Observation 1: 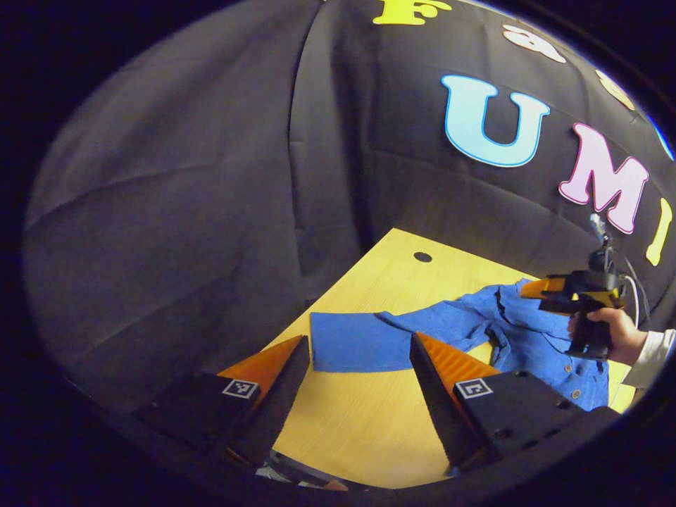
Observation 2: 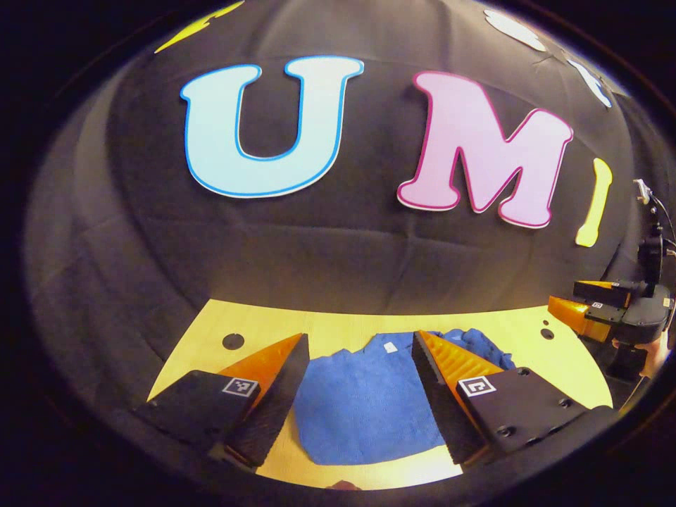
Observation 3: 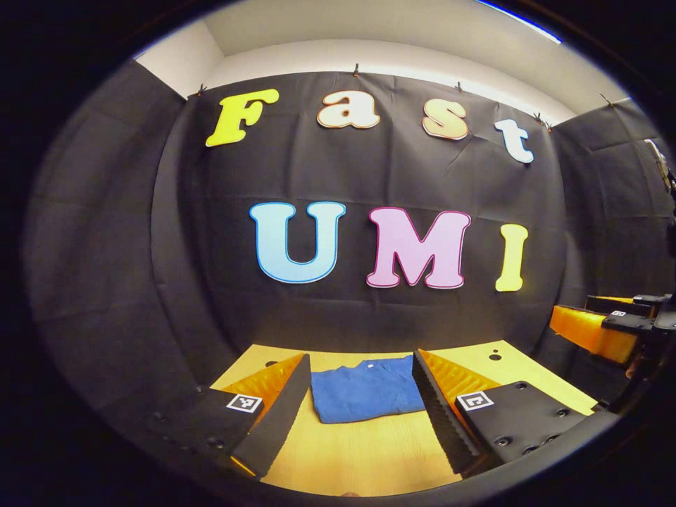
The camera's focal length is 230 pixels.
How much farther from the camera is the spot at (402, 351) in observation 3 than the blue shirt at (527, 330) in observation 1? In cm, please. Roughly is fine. 46 centimetres
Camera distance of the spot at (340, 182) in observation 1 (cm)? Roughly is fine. 76 centimetres
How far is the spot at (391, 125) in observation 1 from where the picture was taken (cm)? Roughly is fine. 58 centimetres
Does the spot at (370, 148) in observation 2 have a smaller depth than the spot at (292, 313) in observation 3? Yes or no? yes
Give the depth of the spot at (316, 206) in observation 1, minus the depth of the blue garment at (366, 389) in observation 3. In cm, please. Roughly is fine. 24 centimetres
